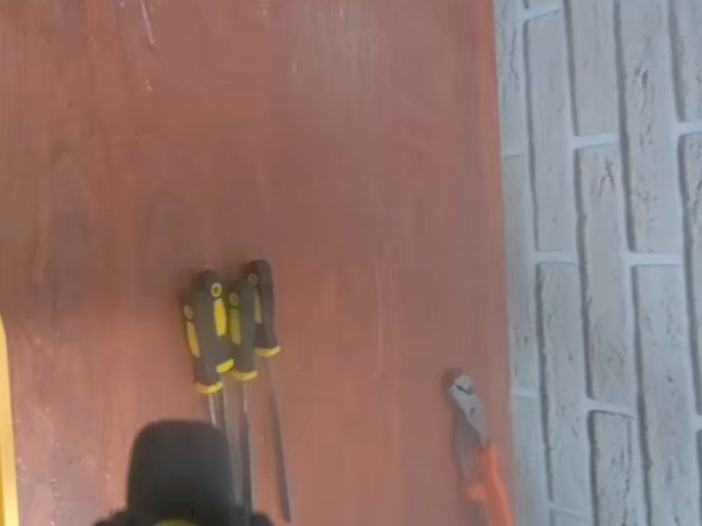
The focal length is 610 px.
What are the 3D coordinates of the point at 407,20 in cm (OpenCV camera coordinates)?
(5.0, -21.9, 60.4)

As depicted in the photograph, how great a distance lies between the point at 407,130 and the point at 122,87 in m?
0.319

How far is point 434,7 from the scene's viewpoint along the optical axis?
2.129ft

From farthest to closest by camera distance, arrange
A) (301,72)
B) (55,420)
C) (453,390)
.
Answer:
(453,390)
(301,72)
(55,420)

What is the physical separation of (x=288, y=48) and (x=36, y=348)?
0.923ft

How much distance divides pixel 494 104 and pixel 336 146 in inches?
12.04

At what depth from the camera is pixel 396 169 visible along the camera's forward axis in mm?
583

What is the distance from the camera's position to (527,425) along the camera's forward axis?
32.44 inches

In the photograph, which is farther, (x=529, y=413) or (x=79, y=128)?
(x=529, y=413)

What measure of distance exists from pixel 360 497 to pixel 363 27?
36.9 cm

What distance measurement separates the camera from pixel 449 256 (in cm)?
66.1

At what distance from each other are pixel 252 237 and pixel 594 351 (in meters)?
0.483

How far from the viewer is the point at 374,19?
560 millimetres

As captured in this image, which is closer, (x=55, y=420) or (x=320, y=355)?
(x=55, y=420)

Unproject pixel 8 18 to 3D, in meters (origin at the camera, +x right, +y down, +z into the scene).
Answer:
(-0.179, -0.120, 0.281)

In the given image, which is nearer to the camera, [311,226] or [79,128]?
[79,128]

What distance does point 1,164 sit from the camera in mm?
282

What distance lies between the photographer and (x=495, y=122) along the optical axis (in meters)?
0.752

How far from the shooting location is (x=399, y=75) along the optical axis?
594 millimetres

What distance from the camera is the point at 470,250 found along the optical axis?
0.702 meters

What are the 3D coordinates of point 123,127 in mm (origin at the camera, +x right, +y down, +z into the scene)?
(-135, -75, 342)

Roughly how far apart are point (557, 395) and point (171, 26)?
613 mm

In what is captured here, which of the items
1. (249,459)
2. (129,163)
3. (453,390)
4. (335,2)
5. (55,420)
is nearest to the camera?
(55,420)
